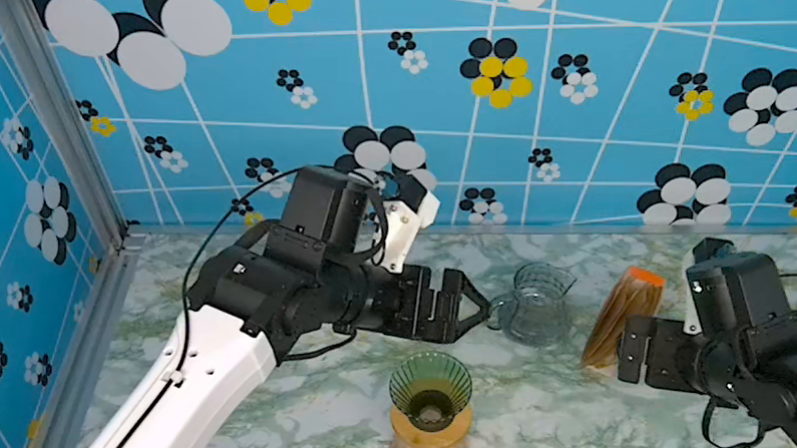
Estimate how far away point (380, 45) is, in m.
1.02
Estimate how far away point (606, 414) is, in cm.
101.2
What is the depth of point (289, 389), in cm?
103.9
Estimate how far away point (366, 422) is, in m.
1.02
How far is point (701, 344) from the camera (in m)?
0.66
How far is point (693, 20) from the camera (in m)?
0.99
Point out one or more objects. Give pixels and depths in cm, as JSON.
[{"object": "grey glass carafe", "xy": [536, 312], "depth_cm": 103.3}]
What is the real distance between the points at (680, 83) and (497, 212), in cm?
35.1
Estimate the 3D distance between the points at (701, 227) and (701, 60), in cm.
32.3
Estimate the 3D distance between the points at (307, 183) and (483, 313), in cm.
22.2
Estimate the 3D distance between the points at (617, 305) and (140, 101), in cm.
74.6
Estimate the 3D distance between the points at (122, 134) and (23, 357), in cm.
36.0
